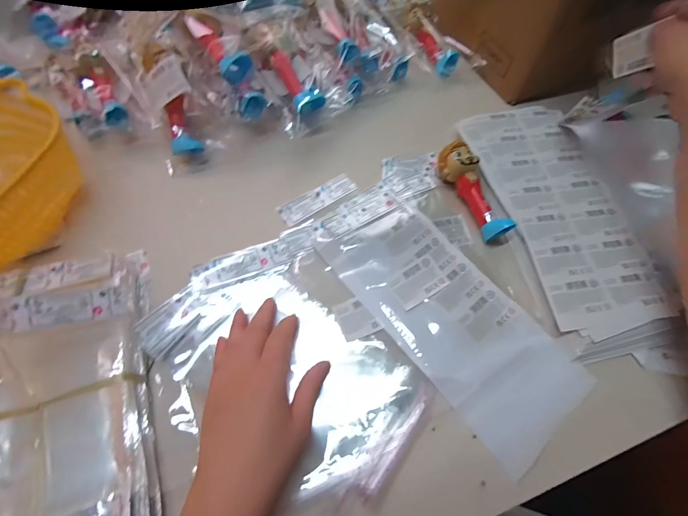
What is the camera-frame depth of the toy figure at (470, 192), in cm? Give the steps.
Opposite edges: (444, 146), (505, 234)
True size across the line of sight: about 12.3 cm
Size in the image = sqrt((505 - 444)^2 + (234 - 146)^2) = 107 px
Focal length: about 330 px
Depth = focal length * true size / size in the image = 330 * 12.3 / 107 = 37.9 cm
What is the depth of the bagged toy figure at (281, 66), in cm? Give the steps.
Opposite edges: (265, 21), (312, 130)
True size across the line of sight: about 14.8 cm
Size in the image = sqrt((312 - 265)^2 + (130 - 21)^2) = 119 px
Depth = focal length * true size / size in the image = 330 * 14.8 / 119 = 41.0 cm
